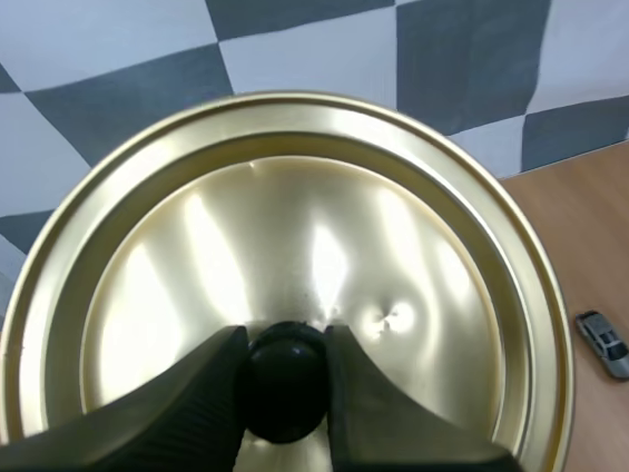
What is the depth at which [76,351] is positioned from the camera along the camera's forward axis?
0.489ft

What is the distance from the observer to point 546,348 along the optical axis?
137mm

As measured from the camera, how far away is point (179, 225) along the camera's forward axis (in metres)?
0.156

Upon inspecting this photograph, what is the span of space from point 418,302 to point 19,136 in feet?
1.290

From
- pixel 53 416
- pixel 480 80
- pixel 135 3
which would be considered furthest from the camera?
pixel 480 80

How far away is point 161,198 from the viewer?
157 millimetres

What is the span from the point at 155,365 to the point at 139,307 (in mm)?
21

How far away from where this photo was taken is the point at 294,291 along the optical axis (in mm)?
153

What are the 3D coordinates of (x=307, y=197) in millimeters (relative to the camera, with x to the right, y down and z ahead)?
(-2, -14, 156)

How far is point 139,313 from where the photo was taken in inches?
6.02

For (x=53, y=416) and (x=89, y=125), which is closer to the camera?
(x=53, y=416)

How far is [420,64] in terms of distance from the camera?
0.417m

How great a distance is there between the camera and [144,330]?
152 millimetres

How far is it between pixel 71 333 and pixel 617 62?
0.555 metres

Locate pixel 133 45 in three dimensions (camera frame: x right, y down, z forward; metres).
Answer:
(-0.144, -0.152, 0.348)

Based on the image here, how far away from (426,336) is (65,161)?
1.301ft

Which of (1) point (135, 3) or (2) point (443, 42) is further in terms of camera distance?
(2) point (443, 42)

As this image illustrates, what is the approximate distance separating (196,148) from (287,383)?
8.6 centimetres

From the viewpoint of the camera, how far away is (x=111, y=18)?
0.331 m

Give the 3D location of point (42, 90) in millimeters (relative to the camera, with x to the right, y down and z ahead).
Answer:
(-217, -116, 353)

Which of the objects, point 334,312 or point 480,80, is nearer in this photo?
point 334,312

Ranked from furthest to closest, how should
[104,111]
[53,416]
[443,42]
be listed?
1. [443,42]
2. [104,111]
3. [53,416]

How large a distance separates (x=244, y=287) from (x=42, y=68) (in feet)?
0.991
